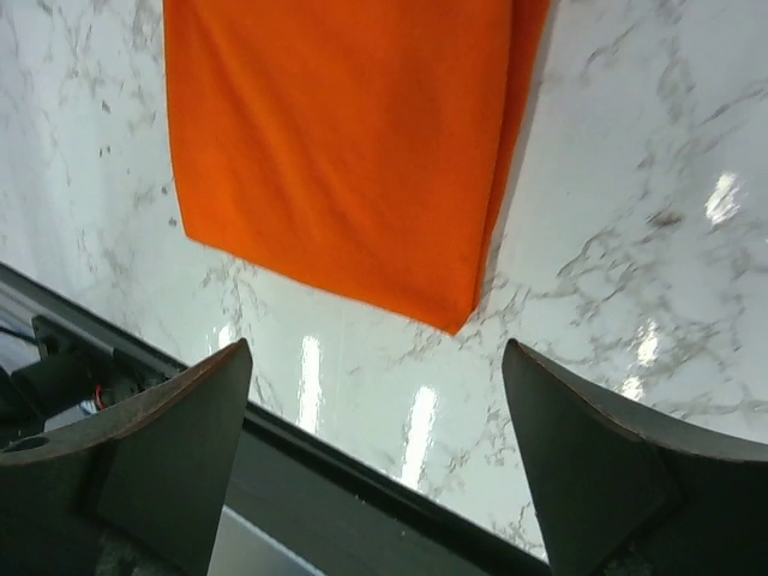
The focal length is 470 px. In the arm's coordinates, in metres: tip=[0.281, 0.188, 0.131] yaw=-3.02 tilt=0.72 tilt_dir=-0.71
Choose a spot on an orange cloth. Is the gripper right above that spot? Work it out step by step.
Orange cloth: at (345, 129)
Going straight down, the gripper lands at: (495, 259)
Error right in the picture ≈ -0.081 m
Error up in the picture ≈ 0.064 m
Picture right, in the arm's axes = (cos(yaw), sin(yaw)) = (cos(-3.02), sin(-3.02)) = (-0.993, -0.121)
Picture up, in the arm's axes = (-sin(yaw), cos(yaw)) = (0.121, -0.993)
Move = error right × picture right + error up × picture up = -0.081 × (-0.993, -0.121) + 0.064 × (0.121, -0.993) = (0.088, -0.054) m
Goal = tip + move = (0.281, 0.188) + (0.088, -0.054) = (0.369, 0.134) m
Distance to move = √(0.088² + (-0.054)²) = 0.103 m
Lined up (within 0.02 m)? 0.103 ≥ 0.02, so no
